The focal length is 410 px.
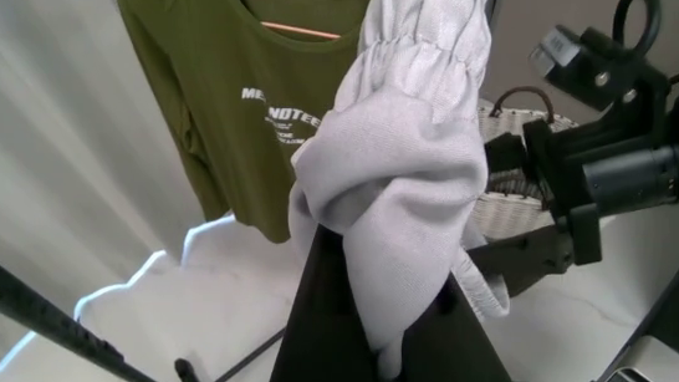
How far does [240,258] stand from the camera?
1375 mm

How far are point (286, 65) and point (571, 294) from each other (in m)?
1.091

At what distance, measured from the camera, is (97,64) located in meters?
0.960

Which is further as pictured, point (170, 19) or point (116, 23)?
point (116, 23)

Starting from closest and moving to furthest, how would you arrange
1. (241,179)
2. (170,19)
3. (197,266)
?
(170,19)
(241,179)
(197,266)

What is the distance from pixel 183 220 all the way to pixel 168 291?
0.802ft

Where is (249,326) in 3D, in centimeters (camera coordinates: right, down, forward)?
(-27.3, 41.2, 120.9)

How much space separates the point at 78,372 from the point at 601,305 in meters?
1.540

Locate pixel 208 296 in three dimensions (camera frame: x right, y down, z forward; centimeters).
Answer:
(-42.5, 34.4, 129.0)

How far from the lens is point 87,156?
41.60 inches

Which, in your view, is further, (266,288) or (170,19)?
(266,288)

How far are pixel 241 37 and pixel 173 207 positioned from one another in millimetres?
948

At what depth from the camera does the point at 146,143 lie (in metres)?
1.156

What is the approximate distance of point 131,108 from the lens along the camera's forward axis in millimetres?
1073

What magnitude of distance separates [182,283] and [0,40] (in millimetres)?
829

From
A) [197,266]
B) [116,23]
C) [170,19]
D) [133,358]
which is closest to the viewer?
[170,19]

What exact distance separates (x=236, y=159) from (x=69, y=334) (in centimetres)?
37.0

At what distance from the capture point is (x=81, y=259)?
1.215 meters

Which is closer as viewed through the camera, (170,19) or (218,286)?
(170,19)

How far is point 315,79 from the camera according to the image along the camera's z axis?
21.46 inches

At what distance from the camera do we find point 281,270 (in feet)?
4.363

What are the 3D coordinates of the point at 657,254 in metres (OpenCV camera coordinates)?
(0.970, 0.194, 1.240)

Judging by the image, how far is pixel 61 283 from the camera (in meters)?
1.232
